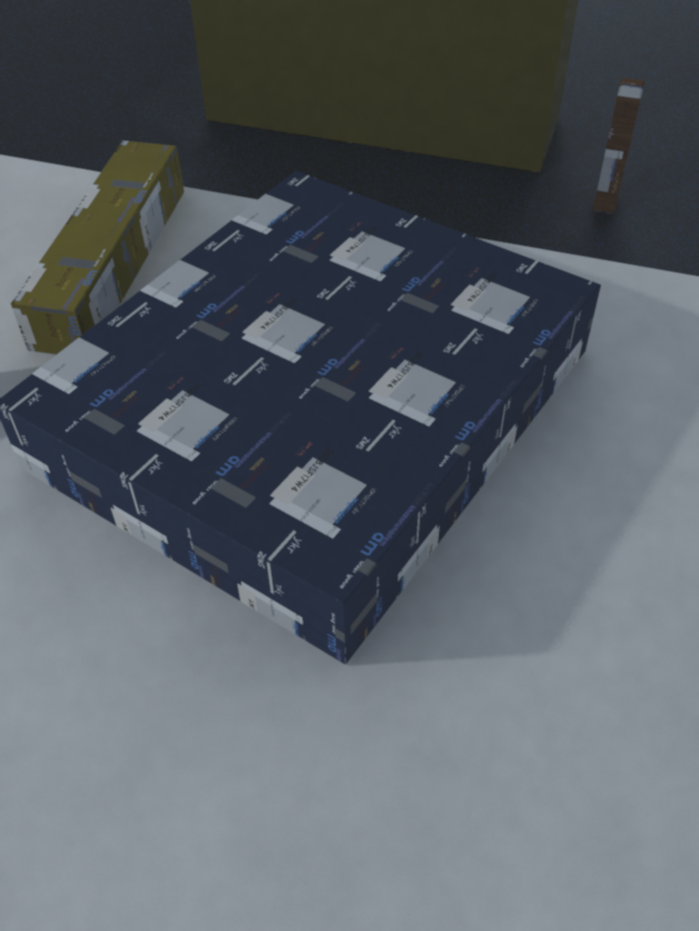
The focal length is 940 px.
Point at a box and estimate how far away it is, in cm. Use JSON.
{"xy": [100, 247], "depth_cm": 60.6}
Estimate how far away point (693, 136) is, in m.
2.321
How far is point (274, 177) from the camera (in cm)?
222.5
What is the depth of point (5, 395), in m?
0.497
